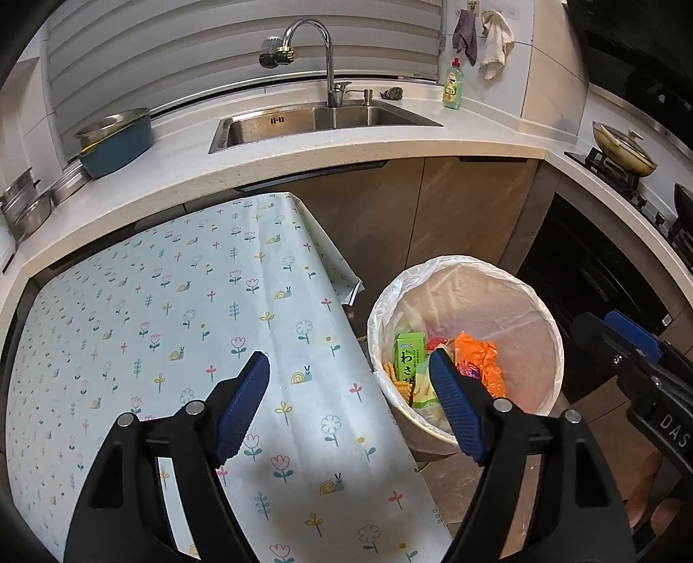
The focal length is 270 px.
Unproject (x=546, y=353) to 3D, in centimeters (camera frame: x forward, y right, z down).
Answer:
(26.7, 25.9, 9.4)

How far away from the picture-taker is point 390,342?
34.8cm

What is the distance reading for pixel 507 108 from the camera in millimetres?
684

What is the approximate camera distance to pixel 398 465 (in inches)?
6.54

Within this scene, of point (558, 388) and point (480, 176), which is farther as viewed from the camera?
point (480, 176)

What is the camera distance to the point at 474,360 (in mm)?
351

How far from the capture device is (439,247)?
780 mm

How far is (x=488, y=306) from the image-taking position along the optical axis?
1.216ft

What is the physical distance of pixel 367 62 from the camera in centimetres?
80.3

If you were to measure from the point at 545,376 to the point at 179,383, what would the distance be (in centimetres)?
41.1

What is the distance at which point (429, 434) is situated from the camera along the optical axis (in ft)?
0.667

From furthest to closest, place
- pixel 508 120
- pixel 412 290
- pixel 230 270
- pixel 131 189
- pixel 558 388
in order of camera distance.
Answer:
1. pixel 508 120
2. pixel 131 189
3. pixel 412 290
4. pixel 230 270
5. pixel 558 388

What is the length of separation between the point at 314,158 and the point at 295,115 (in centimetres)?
50.1

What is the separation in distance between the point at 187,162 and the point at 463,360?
0.613 metres

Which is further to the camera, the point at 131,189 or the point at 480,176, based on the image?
the point at 480,176

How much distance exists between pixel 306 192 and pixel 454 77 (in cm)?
80.5

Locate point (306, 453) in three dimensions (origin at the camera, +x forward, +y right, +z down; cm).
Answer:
(17.3, -3.2, 13.3)

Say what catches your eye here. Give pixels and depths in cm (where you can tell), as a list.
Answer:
- carton (409, 353): 38.3 cm
- orange bag (479, 360): 35.2 cm
- pan (624, 150)
- blue pot (115, 139)
- sink (321, 119): 80.4 cm
- soap bottle (451, 85): 75.6 cm
